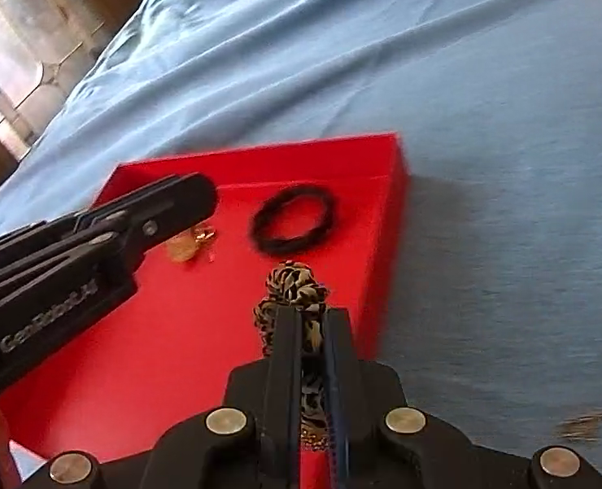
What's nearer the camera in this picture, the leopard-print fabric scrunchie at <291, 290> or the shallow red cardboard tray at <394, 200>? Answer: the leopard-print fabric scrunchie
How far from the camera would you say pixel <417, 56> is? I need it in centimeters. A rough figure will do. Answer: roughly 39 centimeters
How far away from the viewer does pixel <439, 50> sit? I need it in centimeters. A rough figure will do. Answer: roughly 39 centimeters
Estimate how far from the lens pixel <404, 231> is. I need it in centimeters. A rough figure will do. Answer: roughly 29 centimeters
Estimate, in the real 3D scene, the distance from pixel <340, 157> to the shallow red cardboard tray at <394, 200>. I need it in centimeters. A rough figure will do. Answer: roughly 6 centimeters
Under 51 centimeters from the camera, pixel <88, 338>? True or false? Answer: true
